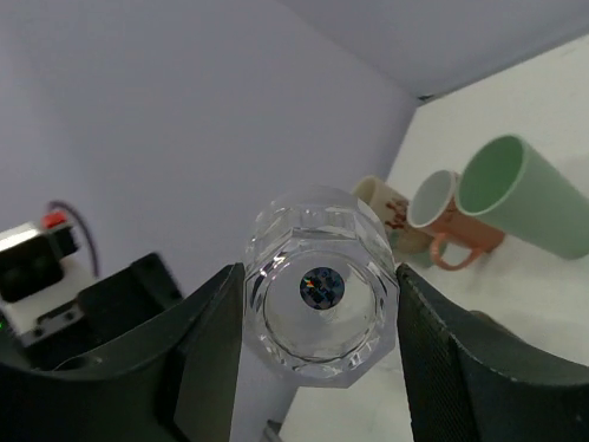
Question: Measure how much further back the spot at (125, 223) is relative to the spot at (393, 200). Report lengths in mm.
Answer: 199 millimeters

Question: Please compare the spot at (118, 266) and the spot at (103, 335) and say which is nearer to the camera.
Answer: The spot at (103, 335)

Question: farther from camera: the spot at (202, 28) than the spot at (109, 332)?
Answer: Yes

Question: What's the distance to the spot at (250, 290) from the camera position? Report lengths in mm.
Answer: 135 millimeters

